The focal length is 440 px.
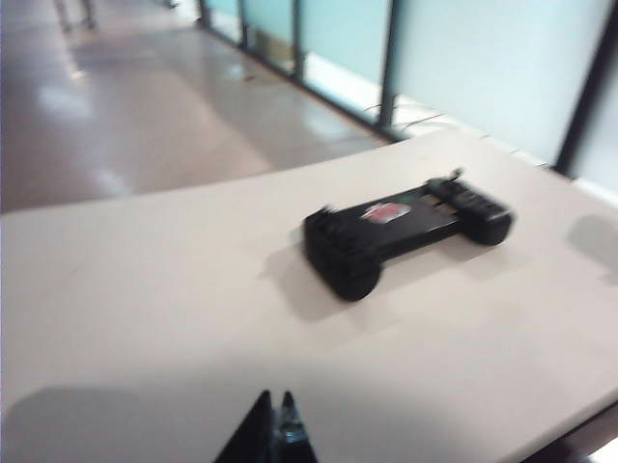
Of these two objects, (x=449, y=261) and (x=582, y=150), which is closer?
(x=449, y=261)

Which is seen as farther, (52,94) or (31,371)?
(52,94)

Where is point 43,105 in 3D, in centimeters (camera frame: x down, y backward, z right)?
(-83.9, -290.1, -180.1)

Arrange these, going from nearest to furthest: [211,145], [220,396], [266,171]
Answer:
[220,396], [266,171], [211,145]

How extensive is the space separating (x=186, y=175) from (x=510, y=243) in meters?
1.906

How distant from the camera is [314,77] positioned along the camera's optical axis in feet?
10.714

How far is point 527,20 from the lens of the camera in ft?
5.268

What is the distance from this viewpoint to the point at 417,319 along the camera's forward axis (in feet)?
1.284

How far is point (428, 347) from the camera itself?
1.203 ft

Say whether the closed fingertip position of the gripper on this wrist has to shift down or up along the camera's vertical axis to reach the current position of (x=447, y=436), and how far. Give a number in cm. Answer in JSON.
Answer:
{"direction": "down", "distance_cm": 10.3}

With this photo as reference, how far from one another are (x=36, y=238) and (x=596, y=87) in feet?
5.220

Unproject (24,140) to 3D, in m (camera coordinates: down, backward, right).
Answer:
(-0.517, -2.457, -1.634)

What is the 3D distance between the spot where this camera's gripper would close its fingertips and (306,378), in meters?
0.255

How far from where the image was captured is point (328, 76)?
306.8 centimetres

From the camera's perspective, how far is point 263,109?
293.0 centimetres

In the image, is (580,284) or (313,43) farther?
(313,43)

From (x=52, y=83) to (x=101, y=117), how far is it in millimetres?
896

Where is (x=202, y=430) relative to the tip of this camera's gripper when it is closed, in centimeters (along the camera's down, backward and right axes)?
(9.8, -20.8, -7.0)

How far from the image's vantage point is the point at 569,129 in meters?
1.510

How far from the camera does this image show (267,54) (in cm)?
373.6

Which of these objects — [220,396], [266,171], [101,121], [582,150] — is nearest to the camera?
[220,396]

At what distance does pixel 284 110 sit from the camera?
2.920 m

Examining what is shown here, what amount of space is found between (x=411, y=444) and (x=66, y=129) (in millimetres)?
2849

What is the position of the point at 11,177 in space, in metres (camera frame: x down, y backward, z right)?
(-0.263, -2.110, -1.468)

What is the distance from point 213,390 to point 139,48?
448.7 centimetres

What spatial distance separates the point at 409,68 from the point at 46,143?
2.007 m

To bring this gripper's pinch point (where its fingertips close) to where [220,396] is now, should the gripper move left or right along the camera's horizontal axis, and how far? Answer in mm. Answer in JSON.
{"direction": "left", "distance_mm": 62}
